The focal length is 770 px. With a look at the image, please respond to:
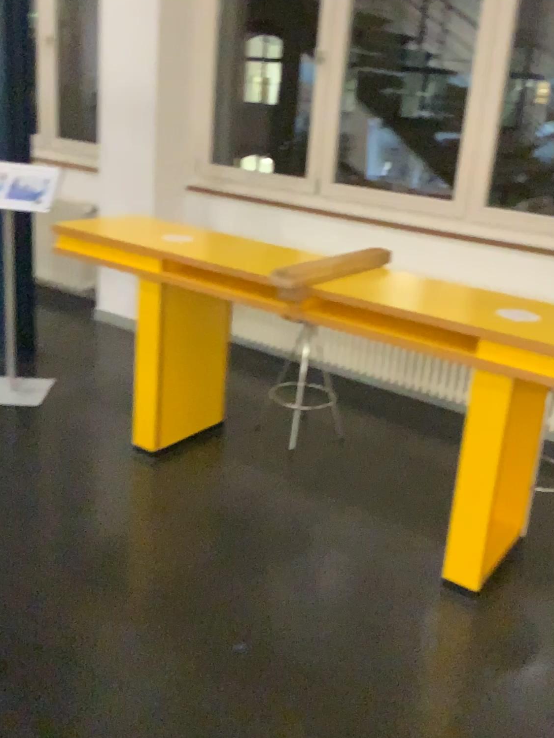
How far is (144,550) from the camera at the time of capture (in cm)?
261

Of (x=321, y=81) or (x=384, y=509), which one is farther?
(x=321, y=81)

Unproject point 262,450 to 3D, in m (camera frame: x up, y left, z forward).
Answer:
(-0.35, 0.06, 3.38)

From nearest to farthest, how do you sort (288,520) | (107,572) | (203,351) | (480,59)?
(107,572) → (288,520) → (203,351) → (480,59)

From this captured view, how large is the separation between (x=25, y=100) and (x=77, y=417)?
1.61 m

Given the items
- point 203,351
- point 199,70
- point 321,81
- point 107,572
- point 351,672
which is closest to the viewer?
point 351,672

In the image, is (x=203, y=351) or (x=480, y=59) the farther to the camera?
(x=480, y=59)

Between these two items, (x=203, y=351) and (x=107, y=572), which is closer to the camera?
(x=107, y=572)

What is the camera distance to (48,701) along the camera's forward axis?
1983 millimetres

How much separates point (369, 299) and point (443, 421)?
1.45 metres

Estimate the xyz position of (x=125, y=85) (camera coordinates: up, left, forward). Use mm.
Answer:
(1637, 873, 4401)

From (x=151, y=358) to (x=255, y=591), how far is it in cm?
108

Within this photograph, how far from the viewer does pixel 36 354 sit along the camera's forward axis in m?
4.23

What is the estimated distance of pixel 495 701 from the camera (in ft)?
6.81

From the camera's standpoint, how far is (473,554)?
247 cm

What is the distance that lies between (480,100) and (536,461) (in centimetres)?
172

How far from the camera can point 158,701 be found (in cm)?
199

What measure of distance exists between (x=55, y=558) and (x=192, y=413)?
979 mm

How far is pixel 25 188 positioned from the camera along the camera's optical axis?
332 cm

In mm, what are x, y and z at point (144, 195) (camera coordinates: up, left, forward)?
(1032, 791, 4583)

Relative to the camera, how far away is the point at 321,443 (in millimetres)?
3501

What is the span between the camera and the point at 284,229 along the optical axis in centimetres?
439

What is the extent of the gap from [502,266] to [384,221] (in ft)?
2.24
